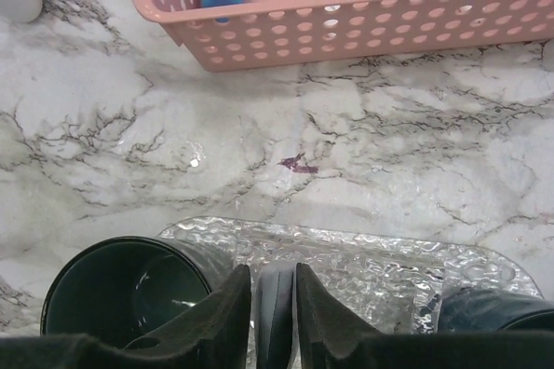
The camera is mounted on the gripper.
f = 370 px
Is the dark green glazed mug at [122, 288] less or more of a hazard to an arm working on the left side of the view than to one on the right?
more
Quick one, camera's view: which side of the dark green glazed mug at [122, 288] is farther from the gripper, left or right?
left
